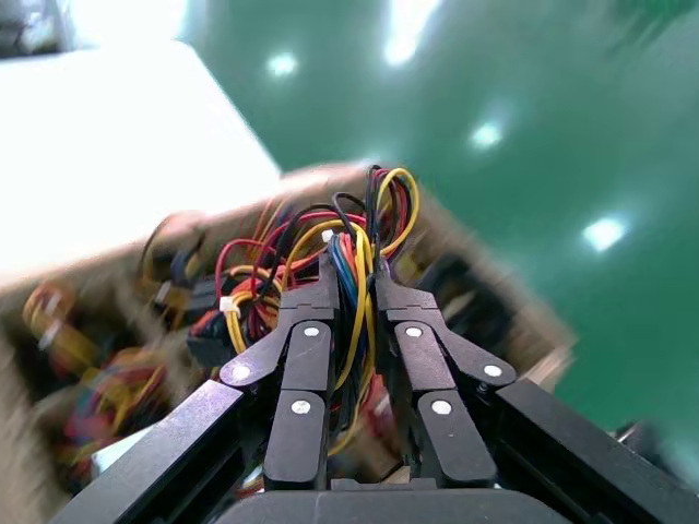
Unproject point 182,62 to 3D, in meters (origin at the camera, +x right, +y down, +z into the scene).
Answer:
(-0.348, -0.416, 0.976)

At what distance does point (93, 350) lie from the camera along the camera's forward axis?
0.31 m

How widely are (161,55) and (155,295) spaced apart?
0.81 metres

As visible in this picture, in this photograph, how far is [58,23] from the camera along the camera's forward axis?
1.30 m

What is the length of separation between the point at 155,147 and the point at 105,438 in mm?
630

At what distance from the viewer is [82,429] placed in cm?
28.3

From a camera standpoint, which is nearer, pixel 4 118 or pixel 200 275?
pixel 200 275

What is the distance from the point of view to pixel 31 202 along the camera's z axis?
68.7cm

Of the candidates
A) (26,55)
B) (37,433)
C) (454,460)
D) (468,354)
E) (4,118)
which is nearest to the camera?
(454,460)

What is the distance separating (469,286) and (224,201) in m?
0.23

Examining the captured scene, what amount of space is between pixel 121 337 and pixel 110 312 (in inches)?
1.27

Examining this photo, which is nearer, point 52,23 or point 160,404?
point 160,404

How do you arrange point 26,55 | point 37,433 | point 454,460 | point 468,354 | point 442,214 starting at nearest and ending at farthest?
point 454,460 < point 468,354 < point 37,433 < point 442,214 < point 26,55

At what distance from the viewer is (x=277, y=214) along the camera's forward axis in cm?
41.9

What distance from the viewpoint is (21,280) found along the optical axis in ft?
1.06

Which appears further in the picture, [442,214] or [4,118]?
[4,118]

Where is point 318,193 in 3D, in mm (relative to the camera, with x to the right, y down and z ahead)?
(-30, -64, 450)

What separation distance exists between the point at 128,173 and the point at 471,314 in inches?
23.91

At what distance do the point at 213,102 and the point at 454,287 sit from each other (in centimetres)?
69.0

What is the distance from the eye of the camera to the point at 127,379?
0.31m

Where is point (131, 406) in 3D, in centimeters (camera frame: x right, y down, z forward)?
(-14.8, 9.8, 31.3)

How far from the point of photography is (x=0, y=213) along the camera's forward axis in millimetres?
665

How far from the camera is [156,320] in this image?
13.85 inches
